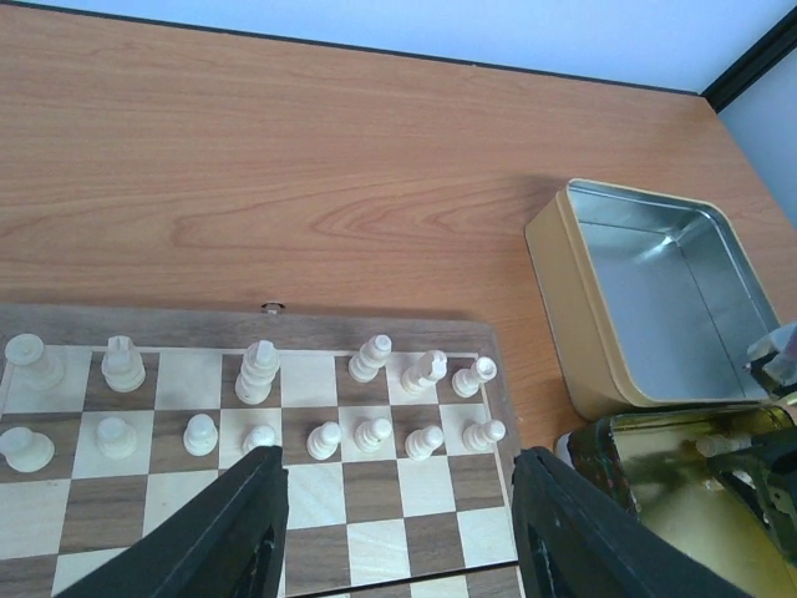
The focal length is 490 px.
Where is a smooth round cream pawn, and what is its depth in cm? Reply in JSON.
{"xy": [201, 436], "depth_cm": 22.1}
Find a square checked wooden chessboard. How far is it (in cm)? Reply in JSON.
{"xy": [377, 517], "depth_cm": 24.7}
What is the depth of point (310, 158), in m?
0.376
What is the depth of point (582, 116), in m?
0.538
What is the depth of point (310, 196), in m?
0.359
